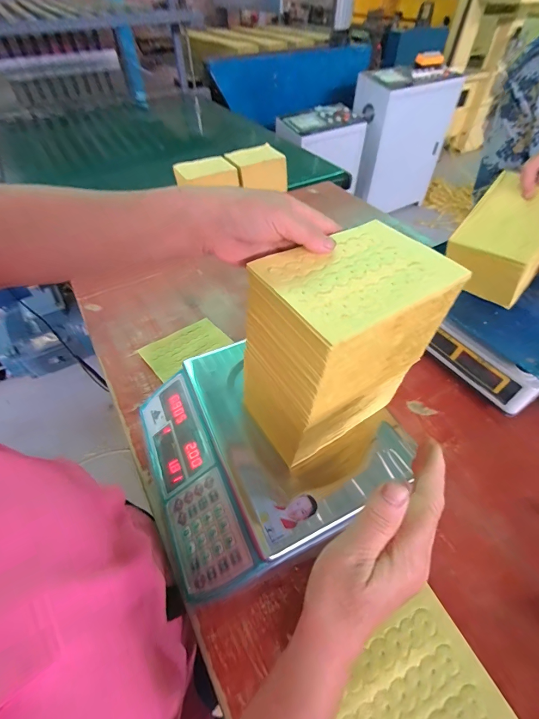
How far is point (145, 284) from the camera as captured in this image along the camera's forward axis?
2.634 feet

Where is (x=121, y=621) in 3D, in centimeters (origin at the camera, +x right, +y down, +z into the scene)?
(-10.3, 18.2, 23.0)

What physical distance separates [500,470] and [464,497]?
0.07 m

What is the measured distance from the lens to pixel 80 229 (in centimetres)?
27.1

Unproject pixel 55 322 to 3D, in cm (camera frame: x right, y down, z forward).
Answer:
(-85.2, -14.7, 131.8)

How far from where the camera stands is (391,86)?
2.05 meters

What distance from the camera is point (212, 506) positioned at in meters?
0.40

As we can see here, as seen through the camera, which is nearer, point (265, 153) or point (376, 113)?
point (265, 153)

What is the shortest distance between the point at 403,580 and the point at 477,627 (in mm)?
280

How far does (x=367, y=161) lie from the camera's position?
7.288 ft

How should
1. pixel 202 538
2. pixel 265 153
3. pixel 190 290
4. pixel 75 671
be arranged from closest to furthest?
1. pixel 75 671
2. pixel 202 538
3. pixel 190 290
4. pixel 265 153

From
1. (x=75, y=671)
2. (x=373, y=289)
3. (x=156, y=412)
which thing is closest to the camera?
(x=75, y=671)

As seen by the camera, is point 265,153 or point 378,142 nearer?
point 265,153

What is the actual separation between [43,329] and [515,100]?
1593 mm

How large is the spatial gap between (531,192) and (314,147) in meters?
1.76

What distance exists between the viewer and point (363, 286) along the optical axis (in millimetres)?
280

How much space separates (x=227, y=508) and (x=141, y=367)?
1.132 ft

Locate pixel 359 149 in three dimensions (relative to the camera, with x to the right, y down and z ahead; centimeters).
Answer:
(56.5, -131.7, 207.3)

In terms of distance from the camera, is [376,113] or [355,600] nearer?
[355,600]

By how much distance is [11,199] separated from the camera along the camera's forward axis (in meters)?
0.26

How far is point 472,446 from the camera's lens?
517 mm

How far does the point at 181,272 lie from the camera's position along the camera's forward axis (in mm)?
803

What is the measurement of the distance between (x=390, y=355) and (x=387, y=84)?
98.59 inches
